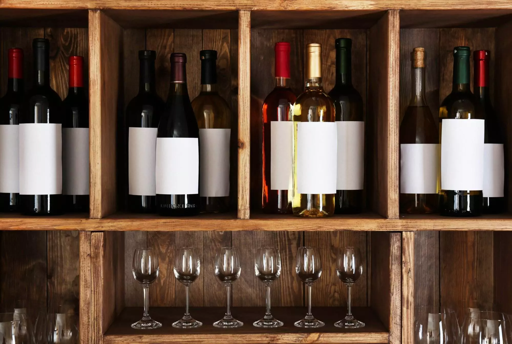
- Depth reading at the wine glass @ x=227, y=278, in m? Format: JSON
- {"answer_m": 1.35}
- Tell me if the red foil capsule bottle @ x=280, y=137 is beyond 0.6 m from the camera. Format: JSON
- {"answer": true}
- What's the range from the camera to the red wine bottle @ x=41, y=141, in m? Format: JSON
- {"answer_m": 1.30}
